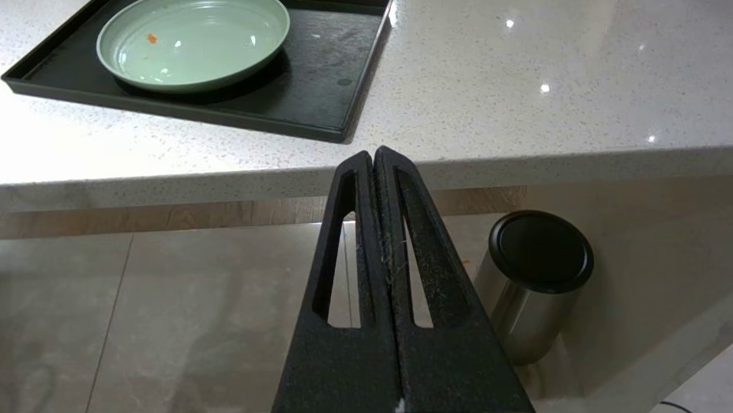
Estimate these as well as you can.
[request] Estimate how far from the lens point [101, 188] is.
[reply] Somewhere near 0.42 m.
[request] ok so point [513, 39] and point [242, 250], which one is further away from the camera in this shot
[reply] My answer is point [242, 250].
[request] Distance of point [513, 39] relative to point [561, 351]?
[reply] Roughly 0.91 m in a straight line.
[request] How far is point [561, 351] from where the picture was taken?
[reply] Close to 1.26 m.
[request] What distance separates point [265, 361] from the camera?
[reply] That's 1.23 m.
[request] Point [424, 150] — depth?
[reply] The camera is 0.46 m from point [424, 150].
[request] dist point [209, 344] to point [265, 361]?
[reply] approx 0.15 m
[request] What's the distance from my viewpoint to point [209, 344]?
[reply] It's about 1.25 m away.
